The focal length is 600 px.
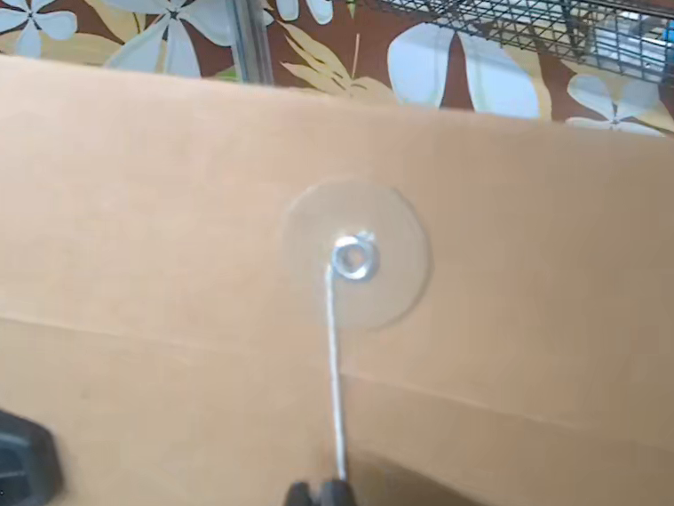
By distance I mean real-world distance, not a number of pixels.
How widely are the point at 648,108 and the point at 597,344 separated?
0.486 meters

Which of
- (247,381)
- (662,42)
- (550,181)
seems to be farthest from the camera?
(662,42)

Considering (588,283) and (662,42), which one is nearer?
(588,283)

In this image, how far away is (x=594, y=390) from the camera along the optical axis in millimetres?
95

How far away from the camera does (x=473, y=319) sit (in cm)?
9.3

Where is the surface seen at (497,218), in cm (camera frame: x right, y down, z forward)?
(2.3, -0.5, 8.7)

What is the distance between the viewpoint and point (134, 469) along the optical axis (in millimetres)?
116

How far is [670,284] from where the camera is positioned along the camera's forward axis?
8.6 centimetres

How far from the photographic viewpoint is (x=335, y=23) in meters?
0.701

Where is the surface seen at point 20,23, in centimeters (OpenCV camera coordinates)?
(-33.2, -22.5, 59.3)

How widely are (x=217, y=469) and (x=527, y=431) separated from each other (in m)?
0.054

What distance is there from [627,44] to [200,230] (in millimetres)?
343

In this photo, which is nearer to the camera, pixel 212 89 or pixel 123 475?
pixel 212 89

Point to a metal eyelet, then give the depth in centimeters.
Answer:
(355,255), 9.2 centimeters

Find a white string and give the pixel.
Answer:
[333, 373]

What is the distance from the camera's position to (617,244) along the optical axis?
0.085 m

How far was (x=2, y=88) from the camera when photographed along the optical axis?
91 mm

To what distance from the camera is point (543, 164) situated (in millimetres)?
83

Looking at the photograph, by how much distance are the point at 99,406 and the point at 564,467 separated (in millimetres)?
80
